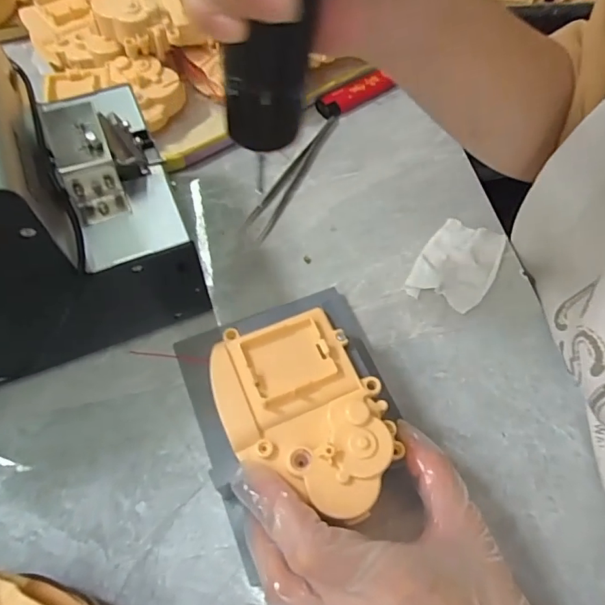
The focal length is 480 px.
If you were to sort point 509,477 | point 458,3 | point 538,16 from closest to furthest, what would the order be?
1. point 458,3
2. point 509,477
3. point 538,16

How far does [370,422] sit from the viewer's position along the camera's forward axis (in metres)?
0.217

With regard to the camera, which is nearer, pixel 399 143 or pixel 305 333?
pixel 305 333

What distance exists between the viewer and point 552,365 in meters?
0.301

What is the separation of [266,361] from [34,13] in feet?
1.193

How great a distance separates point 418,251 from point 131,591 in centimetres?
26.5

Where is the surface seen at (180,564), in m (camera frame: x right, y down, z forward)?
(-0.062, 0.134, 0.245)

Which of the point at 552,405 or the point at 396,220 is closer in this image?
the point at 552,405

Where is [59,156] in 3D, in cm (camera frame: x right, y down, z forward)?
(-11.8, -7.1, 23.4)

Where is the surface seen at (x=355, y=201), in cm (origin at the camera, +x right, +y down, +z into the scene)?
(3.9, -7.5, 35.8)

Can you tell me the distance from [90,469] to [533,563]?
9.60 inches

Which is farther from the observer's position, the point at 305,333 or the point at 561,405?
the point at 561,405

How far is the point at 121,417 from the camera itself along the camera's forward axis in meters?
0.279

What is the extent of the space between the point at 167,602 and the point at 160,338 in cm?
14.3

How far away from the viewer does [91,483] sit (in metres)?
0.262

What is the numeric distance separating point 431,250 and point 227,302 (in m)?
0.145

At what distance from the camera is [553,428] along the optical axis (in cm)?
28.6

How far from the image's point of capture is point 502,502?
0.265 meters

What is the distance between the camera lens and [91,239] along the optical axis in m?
0.239

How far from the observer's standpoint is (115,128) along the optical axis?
0.845 ft

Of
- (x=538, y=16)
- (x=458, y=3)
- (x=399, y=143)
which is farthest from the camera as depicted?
(x=538, y=16)

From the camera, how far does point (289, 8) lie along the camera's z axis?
0.482 ft

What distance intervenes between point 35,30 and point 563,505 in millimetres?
498
